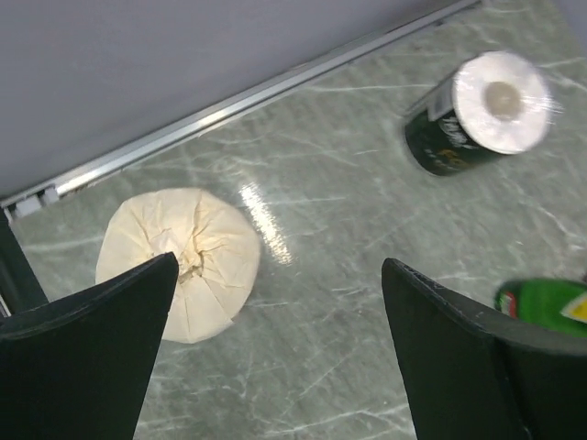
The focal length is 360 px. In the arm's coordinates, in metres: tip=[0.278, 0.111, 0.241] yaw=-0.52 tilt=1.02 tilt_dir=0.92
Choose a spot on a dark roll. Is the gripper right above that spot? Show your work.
Dark roll: at (477, 114)
Spot straight below the gripper: (251, 265)
Offset right in the picture ≈ 0.198 m
Offset up in the picture ≈ 0.139 m
Picture right, in the arm's axes = (cos(yaw), sin(yaw)) = (cos(-0.52), sin(-0.52)) = (0.868, -0.497)
Picture up, in the arm's axes = (-sin(yaw), cos(yaw)) = (0.497, 0.868)
Move = offset right · picture right + offset up · picture up = 0.198 · (0.868, -0.497) + 0.139 · (0.497, 0.868) = (0.241, 0.022) m
Target = tip + move = (0.278, 0.111) + (0.241, 0.022) = (0.519, 0.133) m
Length of the move = √(0.241² + 0.022²) = 0.242 m
Lined up (within 0.02 m)? 0.242 ≥ 0.02, so no
